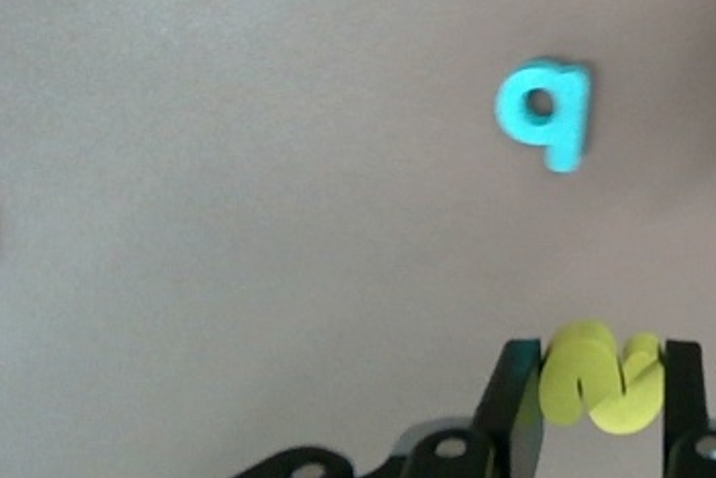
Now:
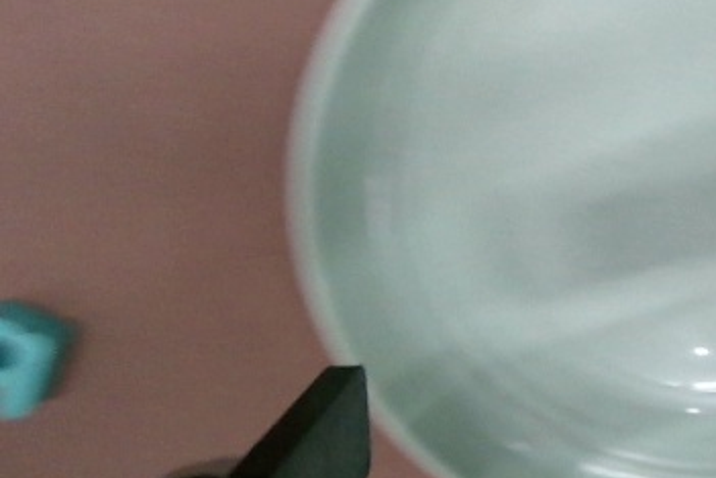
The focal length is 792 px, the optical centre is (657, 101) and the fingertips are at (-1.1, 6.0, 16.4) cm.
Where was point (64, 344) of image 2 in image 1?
[590, 85]
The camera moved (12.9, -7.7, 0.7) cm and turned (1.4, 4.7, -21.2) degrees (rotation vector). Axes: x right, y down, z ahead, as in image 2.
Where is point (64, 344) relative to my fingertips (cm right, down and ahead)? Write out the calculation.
In image 1: (590, 85)
Lens distortion: small
Without the rotation = (590, 85) rotated by (-1.4, -4.7, 21.2) degrees = (532, 69)
Disparity in x = 532 - 64 = 468 px
Pixels from centre = 532 - 657 = -125 px
Depth = (focal length · move right - pixels from centre · move ahead) / disparity = (792 · 12.9 - (-125) · 0.7) / 468 = (10216.8 - (-87.5)) / 468 = 10304.3 / 468 = 22.0 cm
Right of the camera ≈ -16.7 cm
Down from the camera ≈ 6.8 cm
From the fingertips = (right, down, depth) - fingertips = (-16.7, 6.8, 22.0) - (-1.1, 6.0, 16.4) = (-15.6, 0.8, 5.6) cm
Would the fingertips close on that exact spot? no
